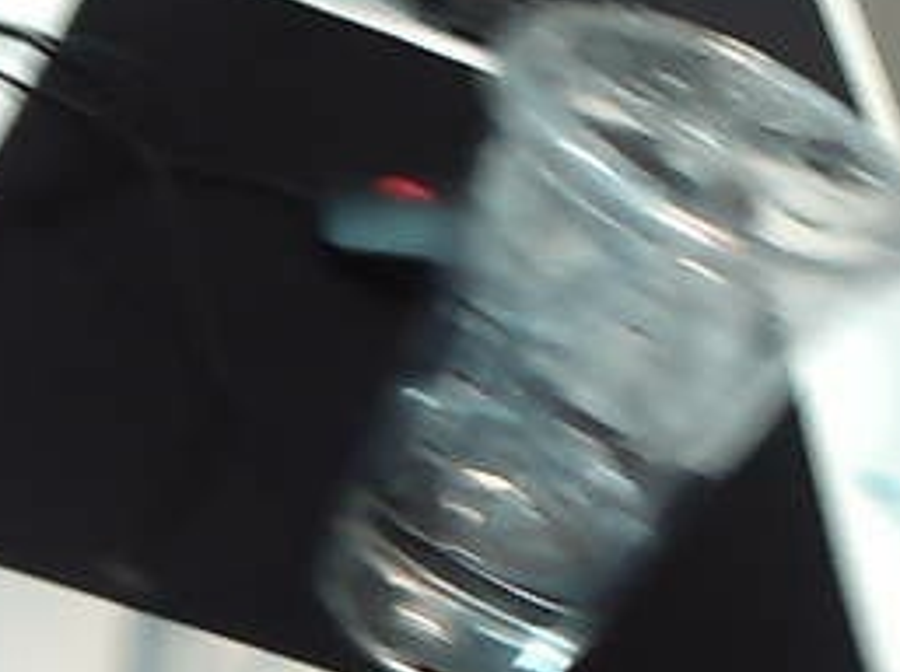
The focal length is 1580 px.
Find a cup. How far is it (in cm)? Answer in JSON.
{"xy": [681, 204], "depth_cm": 29.1}
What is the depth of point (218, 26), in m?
0.601
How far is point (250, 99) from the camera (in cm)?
56.5
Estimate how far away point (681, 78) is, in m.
0.325
